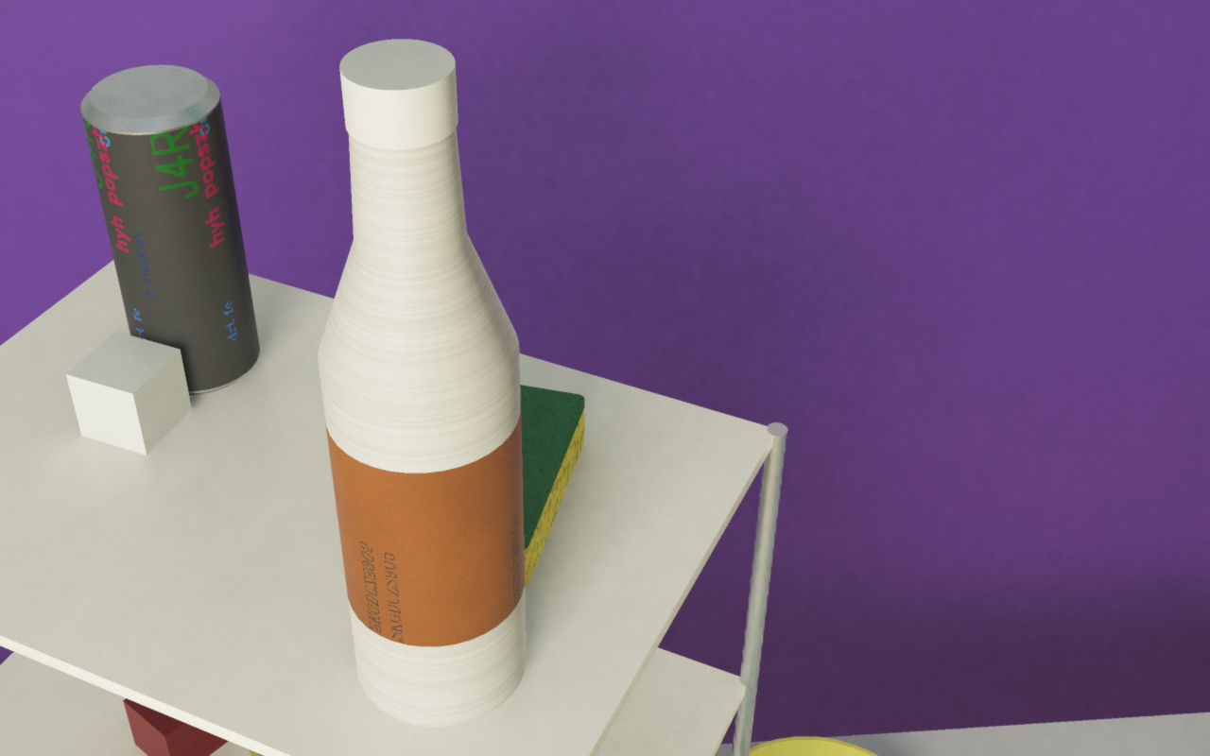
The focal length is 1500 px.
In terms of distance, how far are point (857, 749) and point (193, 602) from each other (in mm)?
649

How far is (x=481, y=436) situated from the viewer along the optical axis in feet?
1.441

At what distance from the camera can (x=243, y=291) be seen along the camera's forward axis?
63.5 centimetres

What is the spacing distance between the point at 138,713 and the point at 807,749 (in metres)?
0.554

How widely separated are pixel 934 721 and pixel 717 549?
36.1cm

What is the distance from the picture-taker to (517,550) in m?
0.486

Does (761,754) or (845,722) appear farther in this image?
(845,722)

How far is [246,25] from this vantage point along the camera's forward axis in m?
1.014

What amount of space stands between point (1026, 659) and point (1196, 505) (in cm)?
23.6

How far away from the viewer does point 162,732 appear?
0.665 meters

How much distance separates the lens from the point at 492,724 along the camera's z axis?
51.0 cm

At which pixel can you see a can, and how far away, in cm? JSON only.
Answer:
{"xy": [174, 218], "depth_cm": 59.1}

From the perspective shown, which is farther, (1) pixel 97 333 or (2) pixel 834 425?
(2) pixel 834 425

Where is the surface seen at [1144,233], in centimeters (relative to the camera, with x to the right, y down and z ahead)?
(43.0, -11.5, 119.1)

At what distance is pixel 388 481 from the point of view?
1.448 ft

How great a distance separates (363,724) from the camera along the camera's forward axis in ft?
1.670

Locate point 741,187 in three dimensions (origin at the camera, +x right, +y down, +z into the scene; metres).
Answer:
(0.103, -0.144, 1.130)

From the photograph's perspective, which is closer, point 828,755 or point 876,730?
point 828,755
